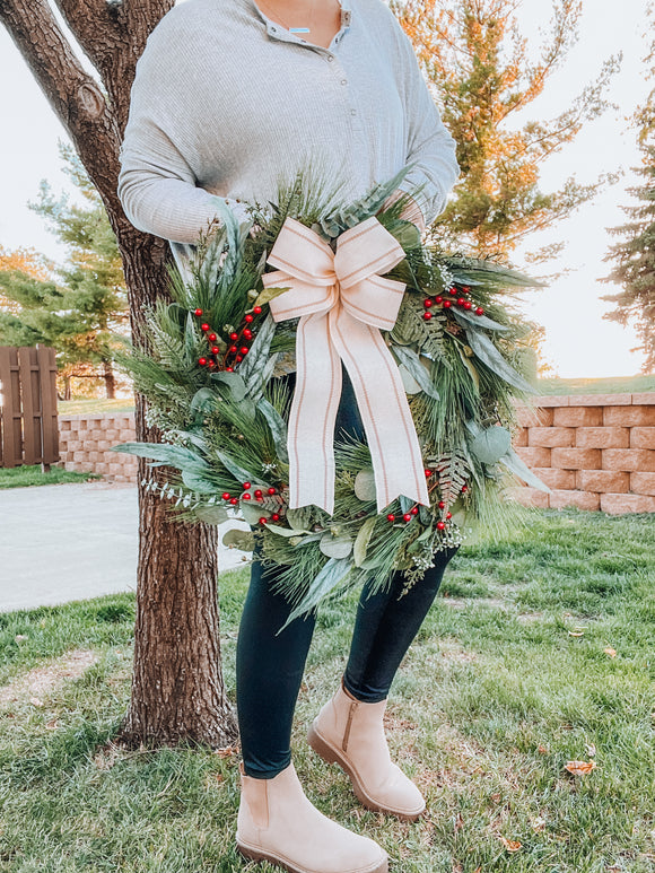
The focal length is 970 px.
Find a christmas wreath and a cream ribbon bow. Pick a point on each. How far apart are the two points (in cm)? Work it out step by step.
Christmas wreath: pixel (287, 433), depth ≈ 148.4 cm
Cream ribbon bow: pixel (355, 341), depth ≈ 150.4 cm
Difference across the image ≈ 17.7 cm
Depth difference = 150.4 - 148.4 = 2.0 cm
Distance = √(difference across the image² + depth difference²) = √(17.7² + 2.0²) = 17.8 cm
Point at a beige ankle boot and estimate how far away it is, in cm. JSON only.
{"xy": [364, 754], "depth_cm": 182.3}
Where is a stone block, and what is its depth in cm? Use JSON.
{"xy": [603, 481], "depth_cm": 486.6}
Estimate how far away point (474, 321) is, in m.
1.518
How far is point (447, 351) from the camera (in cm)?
152.6
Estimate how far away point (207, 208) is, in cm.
151.8
